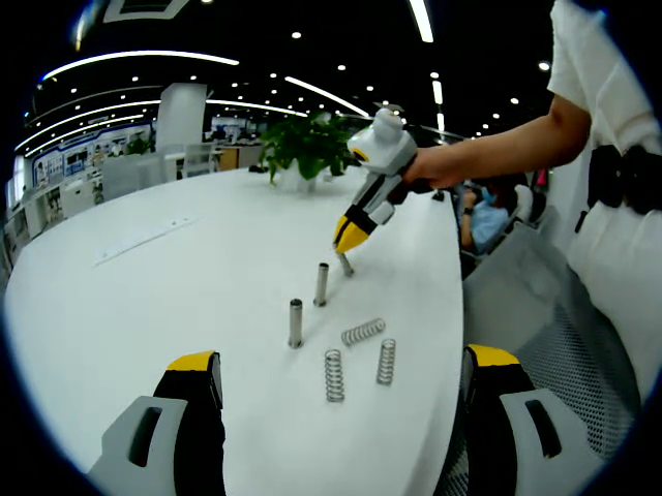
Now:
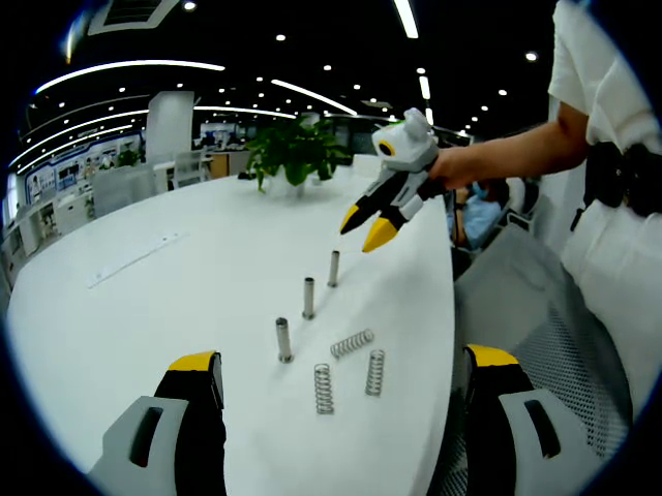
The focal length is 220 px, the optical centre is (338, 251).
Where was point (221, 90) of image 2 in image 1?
[234, 85]
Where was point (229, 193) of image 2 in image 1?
[239, 184]
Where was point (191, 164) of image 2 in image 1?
[201, 156]
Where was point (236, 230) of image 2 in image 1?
[247, 219]
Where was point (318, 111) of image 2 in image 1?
[329, 110]
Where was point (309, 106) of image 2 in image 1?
[321, 106]
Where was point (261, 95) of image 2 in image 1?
[273, 92]
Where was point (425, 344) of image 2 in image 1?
[435, 337]
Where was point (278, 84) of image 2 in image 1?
[292, 81]
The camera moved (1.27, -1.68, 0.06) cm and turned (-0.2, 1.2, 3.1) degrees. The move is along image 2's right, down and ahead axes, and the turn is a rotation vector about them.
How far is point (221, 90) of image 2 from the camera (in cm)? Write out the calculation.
Same point in image 1: (234, 85)
Lens distortion: too large to triangulate
Depth ≈ 406.0 cm
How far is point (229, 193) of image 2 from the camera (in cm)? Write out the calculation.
Same point in image 1: (239, 184)
Lens distortion: too large to triangulate
Depth ≈ 79.6 cm
